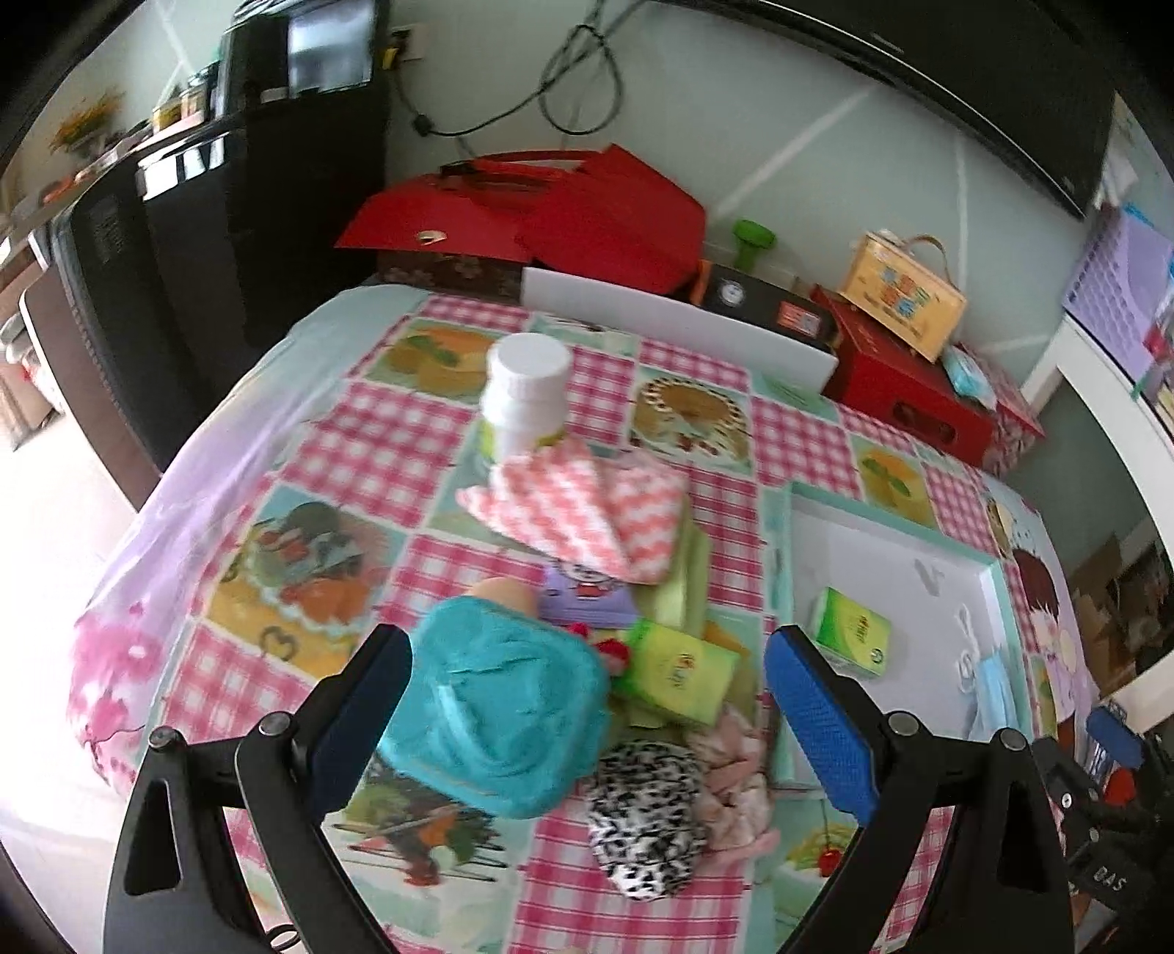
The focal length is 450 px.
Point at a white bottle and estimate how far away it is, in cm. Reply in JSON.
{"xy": [524, 396], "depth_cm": 26.1}
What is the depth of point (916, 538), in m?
0.339
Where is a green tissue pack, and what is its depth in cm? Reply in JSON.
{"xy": [679, 671], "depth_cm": 22.5}
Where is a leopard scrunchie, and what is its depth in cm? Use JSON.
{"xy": [646, 822], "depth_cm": 16.7}
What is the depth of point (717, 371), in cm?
45.3
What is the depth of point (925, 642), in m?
0.287
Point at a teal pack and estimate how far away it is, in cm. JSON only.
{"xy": [499, 719], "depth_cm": 14.9}
